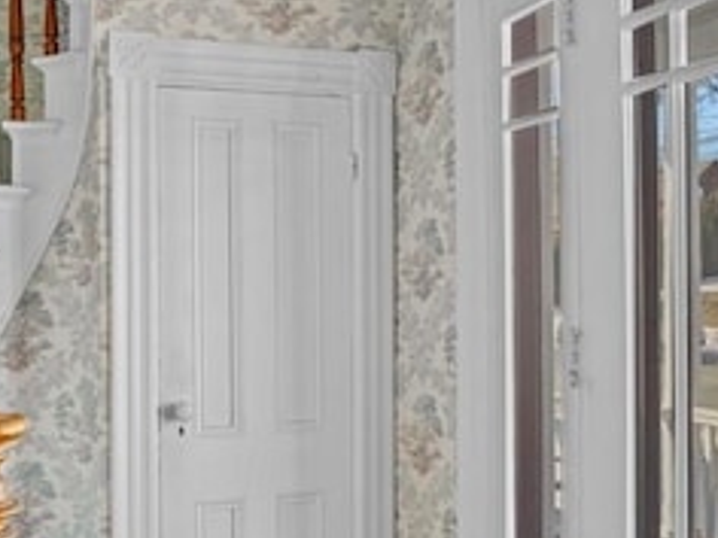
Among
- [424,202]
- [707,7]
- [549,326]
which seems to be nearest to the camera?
[707,7]

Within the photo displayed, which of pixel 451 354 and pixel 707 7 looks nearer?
pixel 707 7

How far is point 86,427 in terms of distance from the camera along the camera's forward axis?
269 centimetres

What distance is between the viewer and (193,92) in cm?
266

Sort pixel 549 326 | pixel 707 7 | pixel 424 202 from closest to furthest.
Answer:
pixel 707 7, pixel 549 326, pixel 424 202

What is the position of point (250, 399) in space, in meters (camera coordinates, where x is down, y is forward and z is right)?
(0.41, 2.76, -0.34)

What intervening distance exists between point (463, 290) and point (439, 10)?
2.73 feet

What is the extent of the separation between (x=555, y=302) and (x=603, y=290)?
0.24 m

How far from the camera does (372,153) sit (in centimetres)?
288

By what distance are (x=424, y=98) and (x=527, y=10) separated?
0.52 meters

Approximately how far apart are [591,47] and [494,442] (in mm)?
1043

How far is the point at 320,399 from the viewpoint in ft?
9.35

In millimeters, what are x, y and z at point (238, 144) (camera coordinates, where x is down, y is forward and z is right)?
(-382, 2731, -376)

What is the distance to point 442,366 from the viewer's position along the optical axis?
2.66 m

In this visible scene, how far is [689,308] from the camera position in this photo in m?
1.86

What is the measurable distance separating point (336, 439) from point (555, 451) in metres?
0.82

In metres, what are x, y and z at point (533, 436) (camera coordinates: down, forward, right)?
(0.44, 2.36, 0.45)

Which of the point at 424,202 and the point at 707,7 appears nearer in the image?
the point at 707,7

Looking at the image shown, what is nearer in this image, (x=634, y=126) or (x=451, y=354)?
(x=634, y=126)

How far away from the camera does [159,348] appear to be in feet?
8.63

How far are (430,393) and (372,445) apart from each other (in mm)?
309

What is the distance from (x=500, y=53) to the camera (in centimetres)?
241

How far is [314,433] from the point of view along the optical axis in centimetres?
284
